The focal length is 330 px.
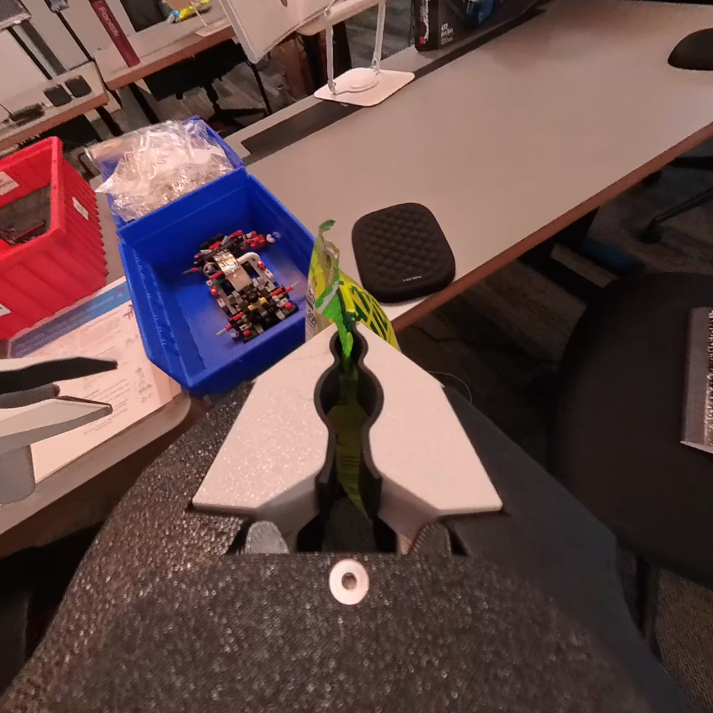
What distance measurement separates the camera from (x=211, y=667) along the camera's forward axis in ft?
0.137

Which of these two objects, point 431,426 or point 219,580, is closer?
point 219,580

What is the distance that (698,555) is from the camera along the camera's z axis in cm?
41.8

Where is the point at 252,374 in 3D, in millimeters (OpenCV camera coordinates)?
(-130, 22, 406)

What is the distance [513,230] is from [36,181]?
2.991 feet

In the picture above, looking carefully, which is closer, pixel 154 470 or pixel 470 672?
pixel 470 672

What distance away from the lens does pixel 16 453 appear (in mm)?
176

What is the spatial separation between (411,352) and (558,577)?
1.203m

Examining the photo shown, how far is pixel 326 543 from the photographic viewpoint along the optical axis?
3.147ft

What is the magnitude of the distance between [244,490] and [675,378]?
0.707 metres

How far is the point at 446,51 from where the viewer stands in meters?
0.826

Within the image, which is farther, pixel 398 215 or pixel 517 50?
pixel 517 50

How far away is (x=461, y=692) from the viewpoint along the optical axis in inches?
1.59

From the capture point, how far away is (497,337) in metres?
1.205

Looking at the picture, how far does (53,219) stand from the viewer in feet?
1.434

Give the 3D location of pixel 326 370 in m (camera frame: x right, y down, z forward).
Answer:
(-0.010, 0.004, 0.101)

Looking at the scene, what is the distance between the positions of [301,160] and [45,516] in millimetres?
702

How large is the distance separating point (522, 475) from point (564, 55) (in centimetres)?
99.1

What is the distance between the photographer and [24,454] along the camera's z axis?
0.586 feet

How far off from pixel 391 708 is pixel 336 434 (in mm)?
126

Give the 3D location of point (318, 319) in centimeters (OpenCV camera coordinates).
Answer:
(-1.7, -1.7, 14.4)

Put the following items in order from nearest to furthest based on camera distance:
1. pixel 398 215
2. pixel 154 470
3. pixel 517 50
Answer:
1. pixel 154 470
2. pixel 398 215
3. pixel 517 50

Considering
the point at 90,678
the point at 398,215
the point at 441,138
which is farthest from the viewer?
the point at 441,138
